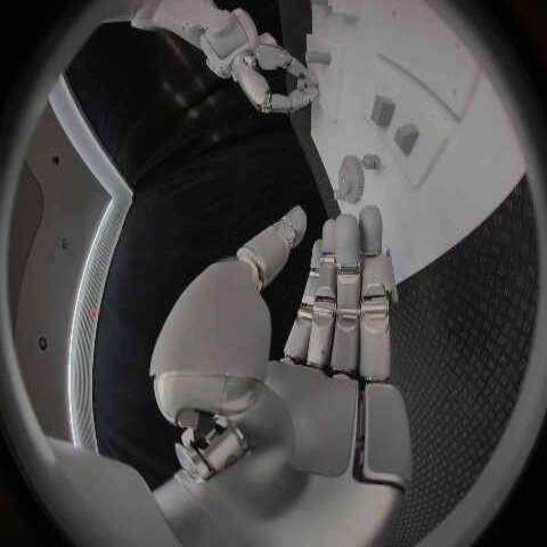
i need the depth for the surface at (391, 205) Answer: 134 millimetres
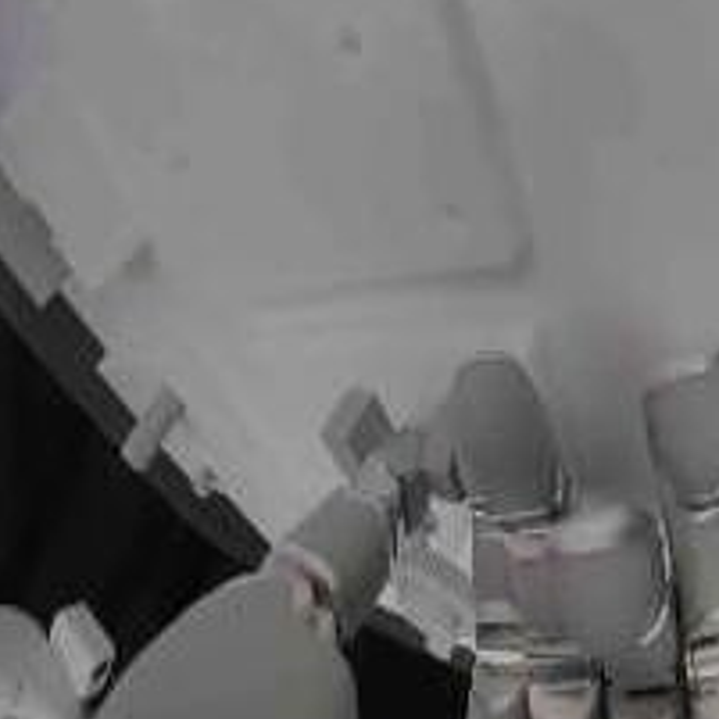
i need the depth for the surface at (398, 406) Answer: 138 millimetres
